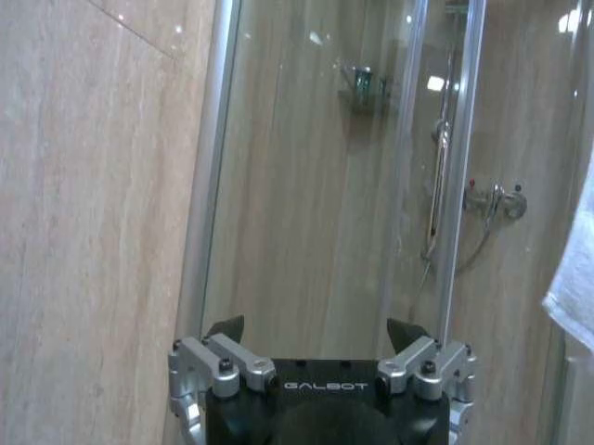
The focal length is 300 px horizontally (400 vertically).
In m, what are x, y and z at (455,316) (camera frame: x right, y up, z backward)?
(0.566, -0.246, -1.103)

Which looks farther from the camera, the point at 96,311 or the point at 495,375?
the point at 495,375

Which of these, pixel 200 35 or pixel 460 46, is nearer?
pixel 460 46

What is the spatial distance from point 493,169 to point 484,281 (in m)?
0.309

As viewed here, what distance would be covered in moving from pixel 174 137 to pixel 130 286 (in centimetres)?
21.1

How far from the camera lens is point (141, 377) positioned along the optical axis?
55.2 cm

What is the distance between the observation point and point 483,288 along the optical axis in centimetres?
107.0

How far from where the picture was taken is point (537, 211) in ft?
3.348

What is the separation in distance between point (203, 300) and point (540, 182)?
1125 millimetres

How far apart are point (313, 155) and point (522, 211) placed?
35.34 inches

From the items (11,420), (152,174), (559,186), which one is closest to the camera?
(11,420)

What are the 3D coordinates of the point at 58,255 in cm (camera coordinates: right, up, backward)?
(-33.4, -2.9, -41.1)

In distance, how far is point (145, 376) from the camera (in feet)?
1.835

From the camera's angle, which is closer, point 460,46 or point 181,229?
point 460,46

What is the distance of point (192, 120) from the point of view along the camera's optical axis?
22.73 inches

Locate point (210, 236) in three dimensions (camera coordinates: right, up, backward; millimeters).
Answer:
(-180, -14, -595)

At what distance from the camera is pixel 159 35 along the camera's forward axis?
496 millimetres

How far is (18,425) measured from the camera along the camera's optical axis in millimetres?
399

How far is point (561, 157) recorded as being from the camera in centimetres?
100.7

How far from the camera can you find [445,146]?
17.47 inches

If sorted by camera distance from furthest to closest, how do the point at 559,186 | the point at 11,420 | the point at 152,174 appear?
the point at 559,186
the point at 152,174
the point at 11,420

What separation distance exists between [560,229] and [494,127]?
337 mm

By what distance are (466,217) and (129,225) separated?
1084mm
